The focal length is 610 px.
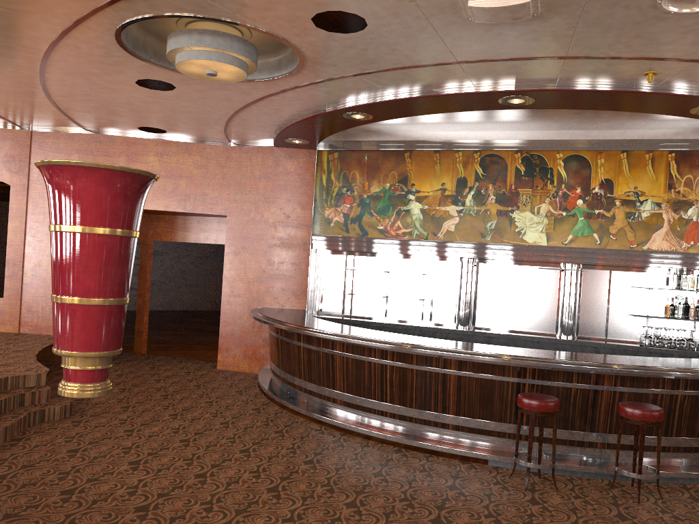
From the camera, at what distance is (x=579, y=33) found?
4509mm

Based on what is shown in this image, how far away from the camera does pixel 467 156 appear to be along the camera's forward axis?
875cm

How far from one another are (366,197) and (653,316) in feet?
14.1

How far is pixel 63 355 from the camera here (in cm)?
195

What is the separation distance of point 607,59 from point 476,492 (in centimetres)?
371

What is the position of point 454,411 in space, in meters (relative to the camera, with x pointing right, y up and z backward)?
(1.02, -1.37, -5.89)

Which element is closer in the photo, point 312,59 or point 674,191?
point 312,59

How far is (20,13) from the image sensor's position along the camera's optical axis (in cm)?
483

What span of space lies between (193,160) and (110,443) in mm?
5197

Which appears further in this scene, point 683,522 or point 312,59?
point 312,59

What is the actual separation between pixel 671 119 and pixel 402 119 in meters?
3.33

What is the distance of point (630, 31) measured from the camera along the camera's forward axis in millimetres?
4416

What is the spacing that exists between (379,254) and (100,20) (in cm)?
540

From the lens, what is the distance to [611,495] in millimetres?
5026

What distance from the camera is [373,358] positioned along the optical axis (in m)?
6.30

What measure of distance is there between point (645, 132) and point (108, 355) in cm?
788

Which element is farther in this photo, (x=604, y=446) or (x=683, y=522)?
(x=604, y=446)

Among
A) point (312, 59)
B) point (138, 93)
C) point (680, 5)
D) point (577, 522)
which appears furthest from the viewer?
point (138, 93)

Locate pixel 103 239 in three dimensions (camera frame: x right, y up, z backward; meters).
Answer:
(-0.79, 0.10, -1.93)

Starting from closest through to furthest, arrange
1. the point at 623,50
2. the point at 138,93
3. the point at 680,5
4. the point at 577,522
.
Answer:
1. the point at 680,5
2. the point at 577,522
3. the point at 623,50
4. the point at 138,93

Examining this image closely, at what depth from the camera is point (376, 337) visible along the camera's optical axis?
626 cm

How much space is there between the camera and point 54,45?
5520 millimetres

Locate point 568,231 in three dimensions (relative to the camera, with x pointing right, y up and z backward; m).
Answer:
(3.01, 0.53, -8.30)
